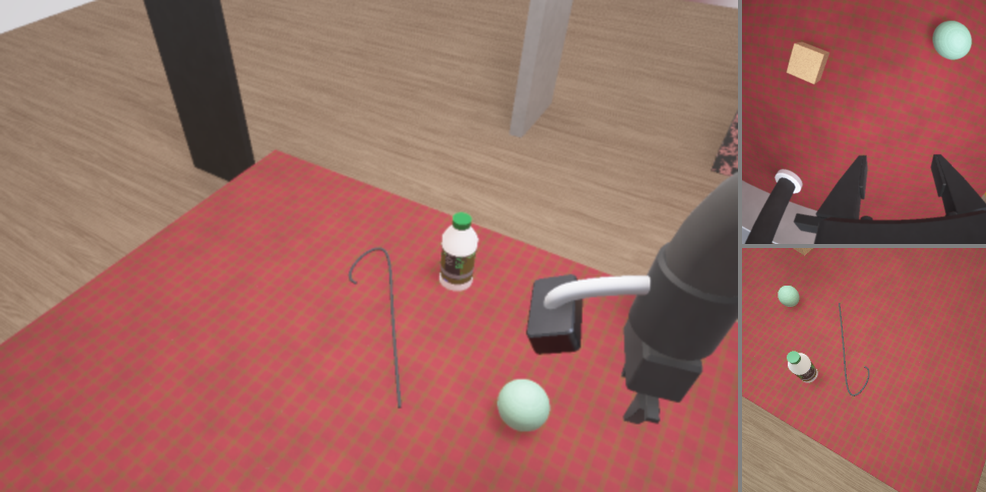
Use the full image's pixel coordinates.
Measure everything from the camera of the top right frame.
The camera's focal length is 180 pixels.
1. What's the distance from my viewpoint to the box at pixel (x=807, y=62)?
0.292 m
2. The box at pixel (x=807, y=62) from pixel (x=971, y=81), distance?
0.317 m
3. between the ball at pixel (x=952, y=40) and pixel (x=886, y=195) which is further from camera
Pixel (x=886, y=195)
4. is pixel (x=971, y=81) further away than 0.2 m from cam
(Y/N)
Y
